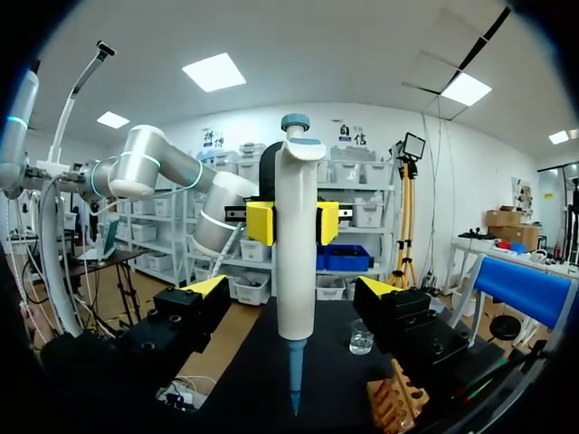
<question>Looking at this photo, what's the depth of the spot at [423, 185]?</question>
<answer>2140 millimetres</answer>
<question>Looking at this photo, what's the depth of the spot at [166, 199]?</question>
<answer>2079 millimetres</answer>
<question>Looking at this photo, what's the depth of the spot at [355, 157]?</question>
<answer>2257 millimetres</answer>
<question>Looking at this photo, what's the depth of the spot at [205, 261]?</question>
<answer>2343 millimetres</answer>
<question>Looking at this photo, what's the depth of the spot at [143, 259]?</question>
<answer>2272 millimetres</answer>
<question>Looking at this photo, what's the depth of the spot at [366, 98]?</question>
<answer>2099 millimetres</answer>
